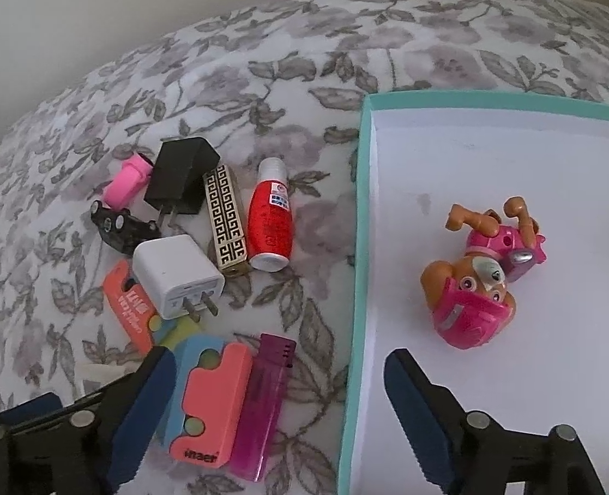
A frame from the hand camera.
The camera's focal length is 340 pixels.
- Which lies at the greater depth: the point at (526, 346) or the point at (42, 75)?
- The point at (42, 75).
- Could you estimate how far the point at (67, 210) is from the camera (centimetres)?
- About 28.1 cm.
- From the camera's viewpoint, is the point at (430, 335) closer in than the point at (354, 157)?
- Yep.
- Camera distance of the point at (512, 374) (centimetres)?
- About 13.5 cm.
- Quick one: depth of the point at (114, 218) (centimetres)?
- About 21.7 cm.
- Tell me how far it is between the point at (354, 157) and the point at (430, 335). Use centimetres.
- About 12.3 cm.
